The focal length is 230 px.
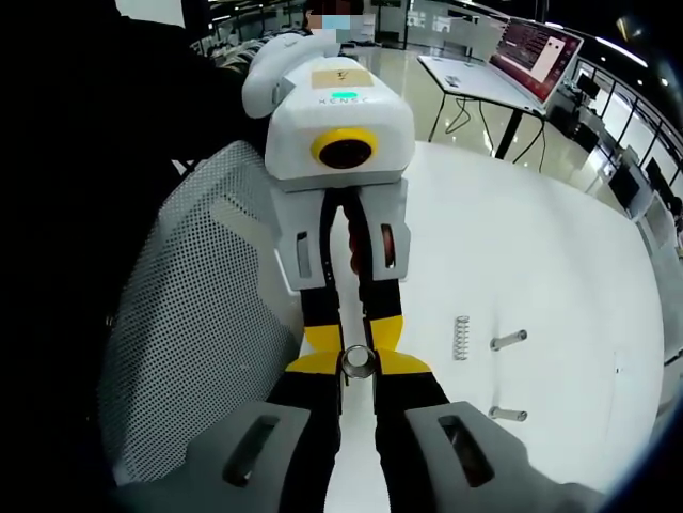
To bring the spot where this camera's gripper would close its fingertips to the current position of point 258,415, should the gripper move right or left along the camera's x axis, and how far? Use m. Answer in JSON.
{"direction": "left", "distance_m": 0.031}

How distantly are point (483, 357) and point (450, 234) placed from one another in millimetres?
173

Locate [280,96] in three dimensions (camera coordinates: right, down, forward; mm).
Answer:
(-31, -68, 79)

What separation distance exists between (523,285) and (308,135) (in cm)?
33.0

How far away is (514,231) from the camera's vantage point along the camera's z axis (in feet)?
0.988

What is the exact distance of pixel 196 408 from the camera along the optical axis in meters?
0.129

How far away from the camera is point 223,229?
0.179m

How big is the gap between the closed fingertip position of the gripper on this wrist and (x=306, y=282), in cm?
5.3

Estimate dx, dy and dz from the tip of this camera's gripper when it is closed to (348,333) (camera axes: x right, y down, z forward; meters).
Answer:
(-0.006, 0.027, 0.108)

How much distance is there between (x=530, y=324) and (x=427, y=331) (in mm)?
159

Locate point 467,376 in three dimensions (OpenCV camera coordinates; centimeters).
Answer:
(13.1, 13.9, 19.9)

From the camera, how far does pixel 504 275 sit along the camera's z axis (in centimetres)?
26.3

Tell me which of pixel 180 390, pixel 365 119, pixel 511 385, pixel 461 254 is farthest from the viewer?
pixel 461 254

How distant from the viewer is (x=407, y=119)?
0.073m

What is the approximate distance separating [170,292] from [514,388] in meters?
0.372

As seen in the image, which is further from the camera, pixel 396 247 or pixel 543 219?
pixel 543 219

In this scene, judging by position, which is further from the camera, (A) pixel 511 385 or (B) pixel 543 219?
(B) pixel 543 219

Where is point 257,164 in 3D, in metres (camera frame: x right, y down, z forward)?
(-0.088, -0.084, 0.191)

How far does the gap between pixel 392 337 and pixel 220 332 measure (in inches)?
6.09

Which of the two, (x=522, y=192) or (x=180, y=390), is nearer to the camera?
(x=180, y=390)

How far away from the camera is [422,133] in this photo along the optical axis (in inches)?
62.16

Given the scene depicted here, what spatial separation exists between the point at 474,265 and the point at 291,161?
0.888ft

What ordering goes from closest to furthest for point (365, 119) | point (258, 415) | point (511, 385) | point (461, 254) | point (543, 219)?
point (258, 415) < point (365, 119) < point (511, 385) < point (461, 254) < point (543, 219)

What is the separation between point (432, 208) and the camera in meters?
0.324

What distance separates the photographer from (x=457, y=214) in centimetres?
31.9

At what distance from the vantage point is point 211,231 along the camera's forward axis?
0.168m

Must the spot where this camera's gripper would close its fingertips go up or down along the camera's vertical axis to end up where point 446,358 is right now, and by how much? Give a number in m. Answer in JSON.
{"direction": "down", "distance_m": 0.055}
